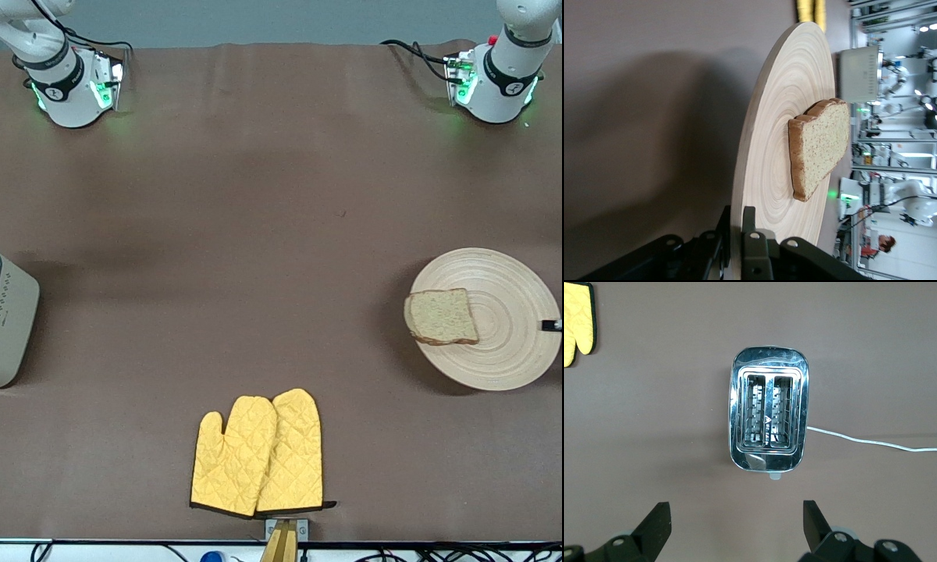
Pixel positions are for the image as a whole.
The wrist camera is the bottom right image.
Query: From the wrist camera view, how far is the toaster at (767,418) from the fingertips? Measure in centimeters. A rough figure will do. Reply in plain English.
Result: Measured at the fingertips, my distance to the toaster at (767,418) is 29 cm.
